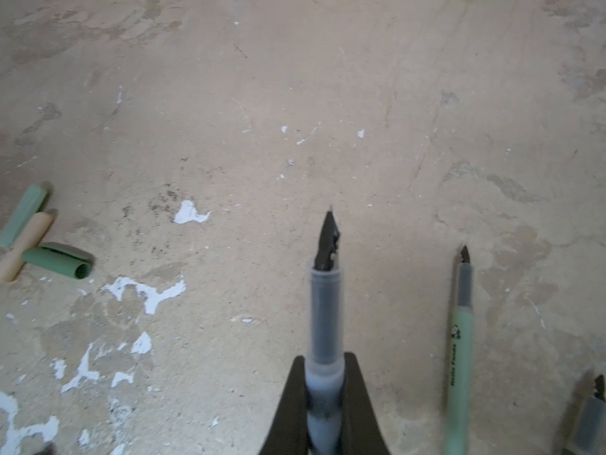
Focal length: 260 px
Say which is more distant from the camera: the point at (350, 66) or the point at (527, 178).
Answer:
the point at (350, 66)
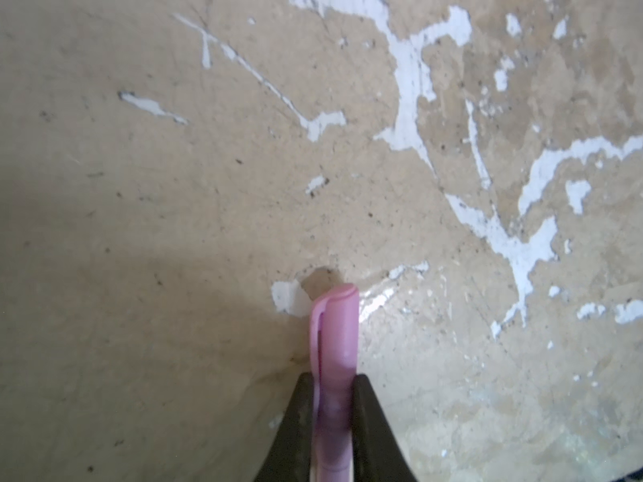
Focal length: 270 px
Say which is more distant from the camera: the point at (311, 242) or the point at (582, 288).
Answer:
the point at (582, 288)
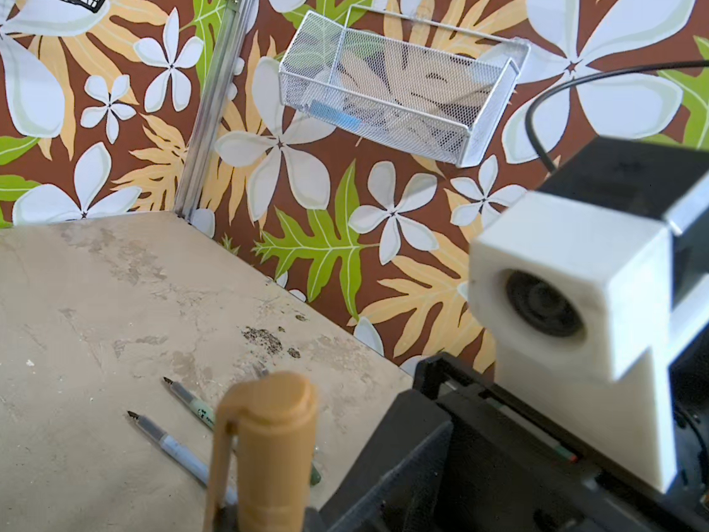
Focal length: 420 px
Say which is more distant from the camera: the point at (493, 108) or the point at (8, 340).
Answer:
the point at (493, 108)
